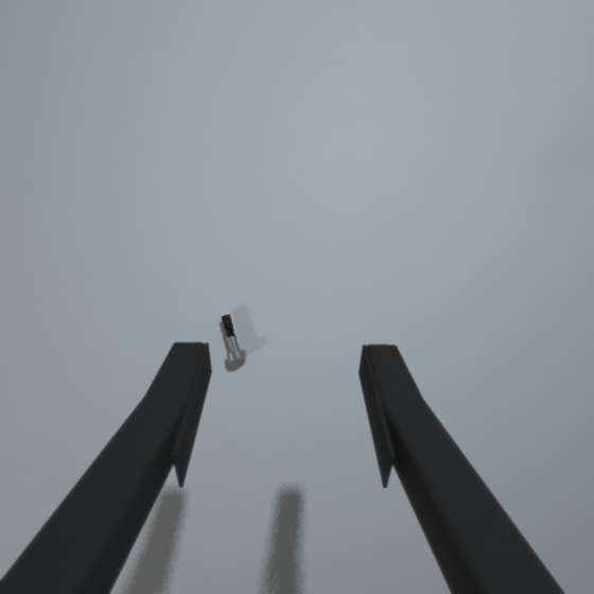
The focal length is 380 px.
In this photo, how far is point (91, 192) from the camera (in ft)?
0.770

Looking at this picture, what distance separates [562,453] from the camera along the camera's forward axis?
223 mm

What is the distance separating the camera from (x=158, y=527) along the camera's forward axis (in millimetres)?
214

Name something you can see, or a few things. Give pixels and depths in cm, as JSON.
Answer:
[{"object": "bolt", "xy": [232, 339], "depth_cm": 21.8}]

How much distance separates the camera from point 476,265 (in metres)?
0.235

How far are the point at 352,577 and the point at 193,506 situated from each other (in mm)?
97

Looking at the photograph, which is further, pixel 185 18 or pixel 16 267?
pixel 185 18

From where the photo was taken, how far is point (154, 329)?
22.6cm

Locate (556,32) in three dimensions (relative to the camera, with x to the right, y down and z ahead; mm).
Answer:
(172, -175, 253)

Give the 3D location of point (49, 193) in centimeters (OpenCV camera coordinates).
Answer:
(-15.1, -6.3, 23.4)

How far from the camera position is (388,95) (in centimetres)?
24.6

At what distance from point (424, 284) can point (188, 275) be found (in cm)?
14.3

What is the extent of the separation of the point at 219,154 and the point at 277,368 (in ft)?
0.450

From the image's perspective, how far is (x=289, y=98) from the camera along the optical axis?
0.801 feet

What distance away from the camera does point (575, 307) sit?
0.233m

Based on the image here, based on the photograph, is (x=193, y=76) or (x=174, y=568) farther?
(x=193, y=76)

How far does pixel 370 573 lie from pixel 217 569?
8.5 centimetres
